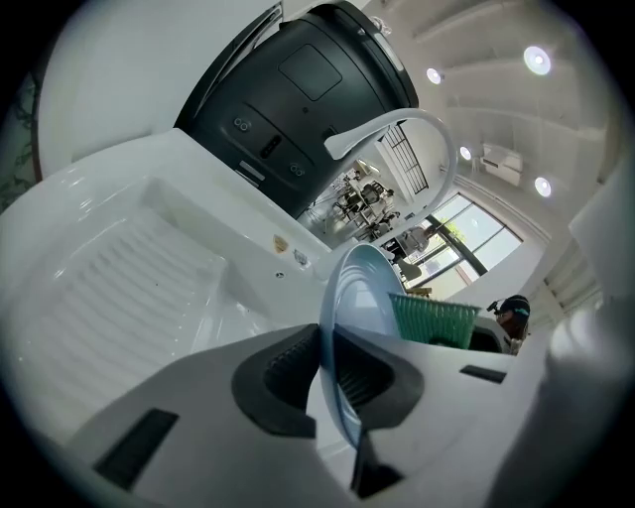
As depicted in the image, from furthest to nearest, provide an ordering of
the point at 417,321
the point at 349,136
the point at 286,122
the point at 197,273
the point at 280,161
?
the point at 280,161 → the point at 286,122 → the point at 197,273 → the point at 349,136 → the point at 417,321

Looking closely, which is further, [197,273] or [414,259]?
[414,259]

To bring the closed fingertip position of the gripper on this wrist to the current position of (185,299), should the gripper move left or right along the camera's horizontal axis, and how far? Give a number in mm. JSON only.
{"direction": "left", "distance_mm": 182}

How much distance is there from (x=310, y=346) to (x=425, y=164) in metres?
6.956

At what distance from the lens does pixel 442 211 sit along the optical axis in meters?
4.626

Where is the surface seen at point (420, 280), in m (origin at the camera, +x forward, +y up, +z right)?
(4.285, -0.923, 3.217)

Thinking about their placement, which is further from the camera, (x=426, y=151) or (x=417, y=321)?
(x=426, y=151)

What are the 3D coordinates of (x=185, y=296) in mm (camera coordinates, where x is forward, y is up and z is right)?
(150, -58, -176)

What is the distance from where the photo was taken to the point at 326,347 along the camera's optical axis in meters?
0.096

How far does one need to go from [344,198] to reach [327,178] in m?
3.328

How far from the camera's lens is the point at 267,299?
0.325 m

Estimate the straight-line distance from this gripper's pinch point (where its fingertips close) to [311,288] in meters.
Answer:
0.233

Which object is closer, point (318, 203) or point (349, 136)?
point (349, 136)

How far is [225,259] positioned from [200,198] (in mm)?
113

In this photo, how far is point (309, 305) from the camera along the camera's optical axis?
0.367 m

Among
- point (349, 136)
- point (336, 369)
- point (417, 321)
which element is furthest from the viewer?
point (349, 136)

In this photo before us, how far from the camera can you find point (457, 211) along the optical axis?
412.6 cm

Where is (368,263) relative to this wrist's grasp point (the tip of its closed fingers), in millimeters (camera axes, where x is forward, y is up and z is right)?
(63, 40, 49)

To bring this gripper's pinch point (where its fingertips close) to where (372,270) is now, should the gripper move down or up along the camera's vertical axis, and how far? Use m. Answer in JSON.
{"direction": "up", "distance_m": 0.030}

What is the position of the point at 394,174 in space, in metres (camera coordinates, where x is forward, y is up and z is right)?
(5.003, 2.974, 2.809)

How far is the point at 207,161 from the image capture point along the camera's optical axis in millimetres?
216

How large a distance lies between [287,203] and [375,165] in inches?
229.02

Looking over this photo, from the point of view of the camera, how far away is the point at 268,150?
0.413 meters

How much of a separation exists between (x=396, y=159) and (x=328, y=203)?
3.677 metres

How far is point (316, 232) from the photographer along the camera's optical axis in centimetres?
190.8

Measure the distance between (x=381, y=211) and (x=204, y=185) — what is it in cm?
456.0

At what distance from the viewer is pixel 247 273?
0.910 ft
